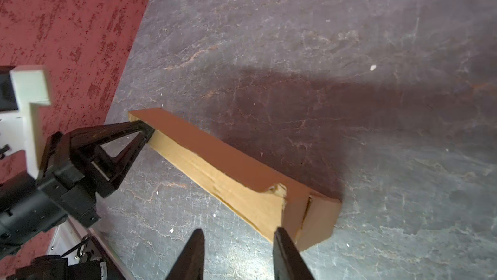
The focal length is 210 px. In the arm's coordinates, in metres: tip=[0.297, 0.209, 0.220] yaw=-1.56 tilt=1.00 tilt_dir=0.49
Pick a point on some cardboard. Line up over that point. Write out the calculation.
Cardboard: pixel (274, 202)
Where the gripper would land: (296, 226)
Gap right in the picture ≈ 0.002 m
Gap up in the picture ≈ 0.016 m
Picture right, in the arm's axes = (cos(yaw), sin(yaw)) = (cos(-1.56), sin(-1.56)) = (0.011, -1.000)
Picture up, in the arm's axes = (-sin(yaw), cos(yaw)) = (1.000, 0.011)
Move = gap right · picture right + gap up · picture up = 0.002 · (0.011, -1.000) + 0.016 · (1.000, 0.011) = (0.016, -0.002) m
Goal = tip + move = (0.297, 0.209) + (0.016, -0.002) = (0.313, 0.207) m
Distance to move = √(0.016² + (-0.002)²) = 0.016 m
Lined up before the move (within 0.02 m)? 0.016 < 0.02, so yes
